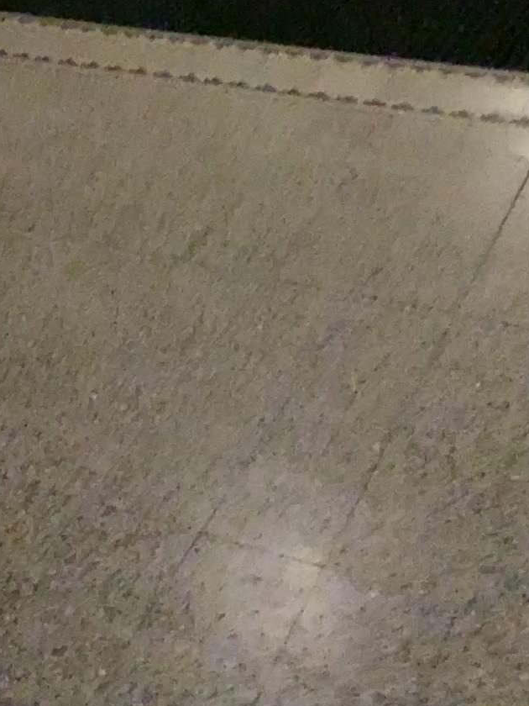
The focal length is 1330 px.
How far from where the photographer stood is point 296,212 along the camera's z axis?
119 inches

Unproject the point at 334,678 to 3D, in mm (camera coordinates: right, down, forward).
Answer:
(90, 423, 1839)

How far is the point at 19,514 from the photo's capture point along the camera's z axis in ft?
6.96

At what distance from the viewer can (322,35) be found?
4053 millimetres

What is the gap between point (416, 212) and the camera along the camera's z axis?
9.91 feet

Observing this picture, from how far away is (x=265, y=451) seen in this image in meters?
2.26

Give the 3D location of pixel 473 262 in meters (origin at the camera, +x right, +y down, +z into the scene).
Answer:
(0.44, -0.19, 2.82)

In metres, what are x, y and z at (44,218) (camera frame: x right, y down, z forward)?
(-0.50, -0.30, 2.99)

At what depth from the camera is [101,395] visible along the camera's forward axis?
241 centimetres

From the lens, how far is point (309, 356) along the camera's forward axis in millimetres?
2507

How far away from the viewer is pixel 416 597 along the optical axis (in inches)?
77.6

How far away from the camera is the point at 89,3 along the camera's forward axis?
4.30 m
